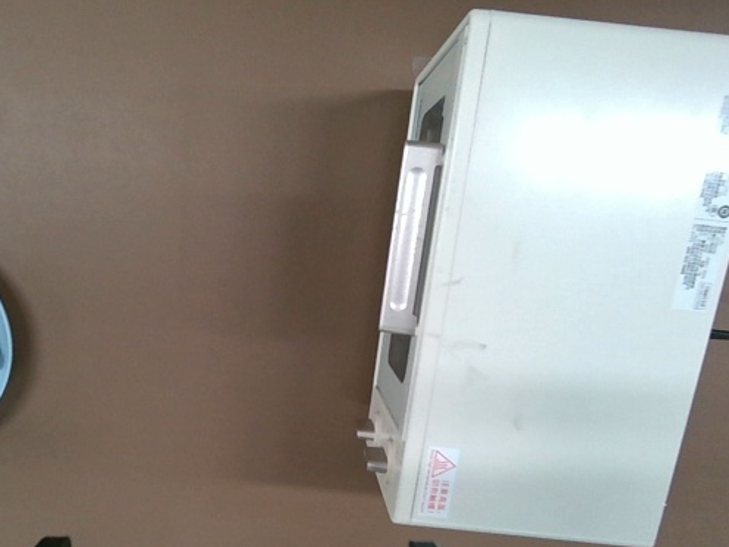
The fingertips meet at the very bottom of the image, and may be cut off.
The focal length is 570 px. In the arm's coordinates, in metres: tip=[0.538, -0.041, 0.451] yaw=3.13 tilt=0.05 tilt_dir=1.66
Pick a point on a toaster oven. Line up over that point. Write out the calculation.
Toaster oven: at (560, 273)
Going straight down, the gripper lands at: (277, 319)
Error right in the image ≈ 0.197 m
Error up in the image ≈ 0.055 m
Image right, in the arm's axes = (cos(yaw), sin(yaw)) = (cos(3.13), sin(3.13)) = (-1.000, 0.012)
Image up, in the arm's axes = (-sin(yaw), cos(yaw)) = (-0.012, -1.000)
Move = error right × image right + error up × image up = 0.197 × (-1.000, 0.012) + 0.055 × (-0.012, -1.000) = (-0.198, -0.053) m
Target = tip + move = (0.538, -0.041) + (-0.198, -0.053) = (0.340, -0.094) m
Length of the move = √((-0.198)² + (-0.053)²) = 0.205 m
Already lined up (within 0.02 m)? 0.205 ≥ 0.02, so no
